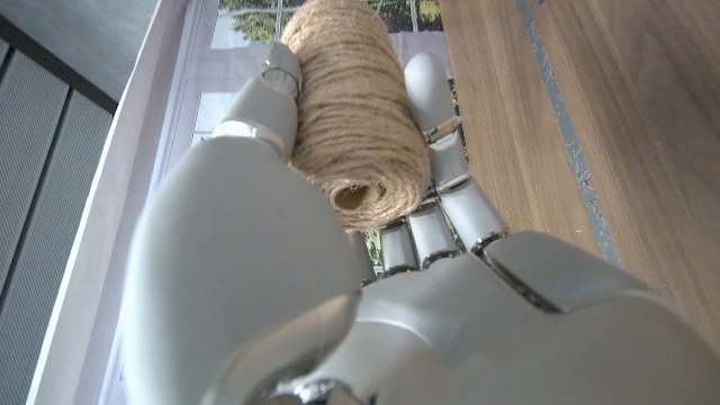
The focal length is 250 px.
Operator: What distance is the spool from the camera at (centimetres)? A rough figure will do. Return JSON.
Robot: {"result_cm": 9}
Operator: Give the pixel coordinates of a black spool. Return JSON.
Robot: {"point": null}
